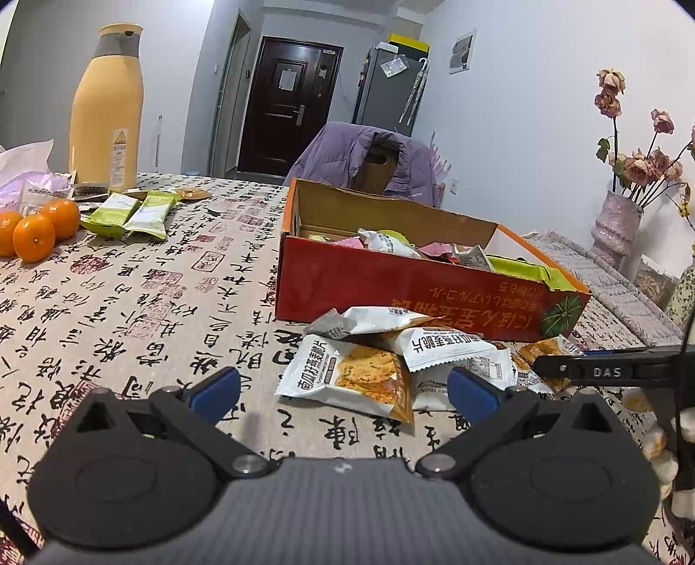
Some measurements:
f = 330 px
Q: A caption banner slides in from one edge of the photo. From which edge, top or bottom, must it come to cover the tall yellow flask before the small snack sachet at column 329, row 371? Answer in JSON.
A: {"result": "top"}
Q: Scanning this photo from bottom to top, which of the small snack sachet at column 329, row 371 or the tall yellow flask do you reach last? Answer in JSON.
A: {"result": "the tall yellow flask"}
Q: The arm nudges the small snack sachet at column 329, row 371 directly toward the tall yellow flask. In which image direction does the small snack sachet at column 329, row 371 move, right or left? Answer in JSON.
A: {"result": "left"}
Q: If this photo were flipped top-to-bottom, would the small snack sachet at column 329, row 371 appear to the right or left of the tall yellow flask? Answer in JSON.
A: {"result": "right"}
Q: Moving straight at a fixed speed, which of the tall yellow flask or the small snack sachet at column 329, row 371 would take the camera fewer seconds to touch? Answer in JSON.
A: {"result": "the small snack sachet"}
